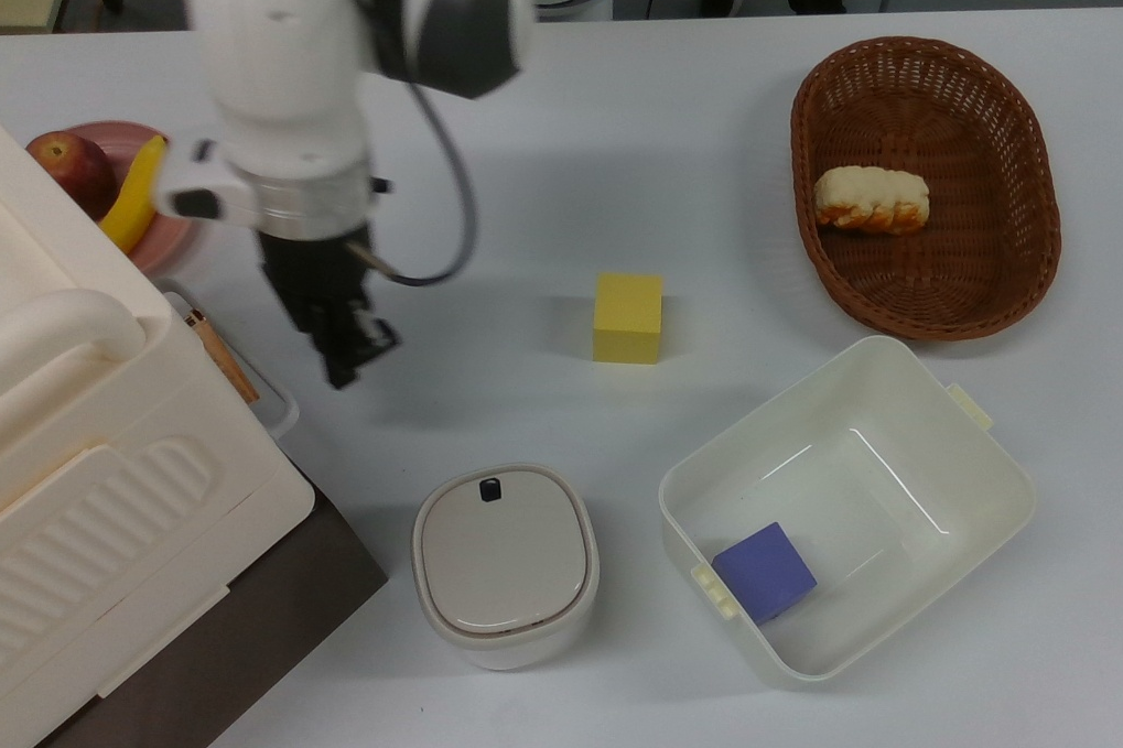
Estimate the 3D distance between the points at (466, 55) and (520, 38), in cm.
3.6
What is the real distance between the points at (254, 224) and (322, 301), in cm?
9.6
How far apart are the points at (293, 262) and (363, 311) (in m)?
0.066
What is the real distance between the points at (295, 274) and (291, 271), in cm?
0.3
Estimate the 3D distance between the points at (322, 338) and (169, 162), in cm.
16.0
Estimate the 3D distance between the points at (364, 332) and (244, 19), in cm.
23.8
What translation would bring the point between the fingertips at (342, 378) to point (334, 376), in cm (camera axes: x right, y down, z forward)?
0.0, -0.2, -2.0
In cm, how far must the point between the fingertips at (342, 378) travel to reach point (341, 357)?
6.4
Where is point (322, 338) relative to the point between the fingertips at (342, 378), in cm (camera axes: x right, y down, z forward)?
0.5, -2.8, -6.7
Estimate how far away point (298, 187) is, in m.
0.575
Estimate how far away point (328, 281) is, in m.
0.646
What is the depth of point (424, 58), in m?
0.590
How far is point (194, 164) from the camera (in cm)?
60.1
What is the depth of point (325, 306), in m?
0.684
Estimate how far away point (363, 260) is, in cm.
65.6
